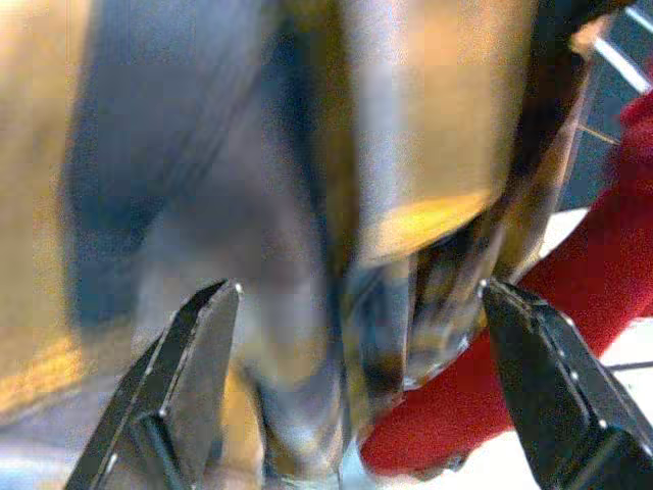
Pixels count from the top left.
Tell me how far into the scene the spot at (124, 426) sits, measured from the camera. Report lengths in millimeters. 67
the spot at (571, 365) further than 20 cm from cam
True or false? False
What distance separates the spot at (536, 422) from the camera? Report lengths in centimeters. 8.6
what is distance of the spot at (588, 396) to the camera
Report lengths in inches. 2.8
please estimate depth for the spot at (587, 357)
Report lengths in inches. 3.1
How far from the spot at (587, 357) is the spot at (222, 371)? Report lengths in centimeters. 7.8
